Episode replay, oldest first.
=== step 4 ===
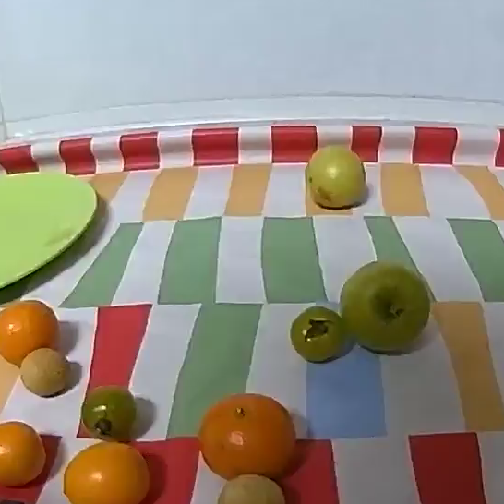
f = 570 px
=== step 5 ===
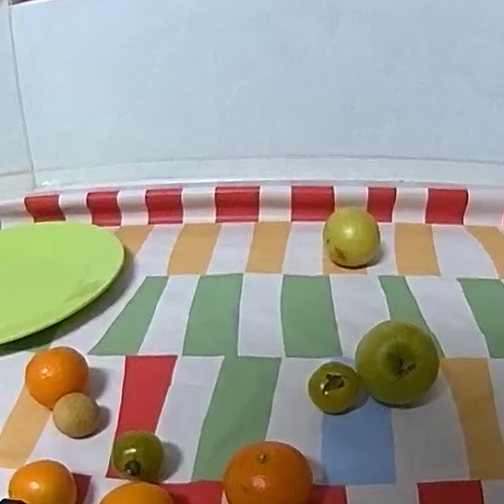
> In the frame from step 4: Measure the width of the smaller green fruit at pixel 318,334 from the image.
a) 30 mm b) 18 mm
a
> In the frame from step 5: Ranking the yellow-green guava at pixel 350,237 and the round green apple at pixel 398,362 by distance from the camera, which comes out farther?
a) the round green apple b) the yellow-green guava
b
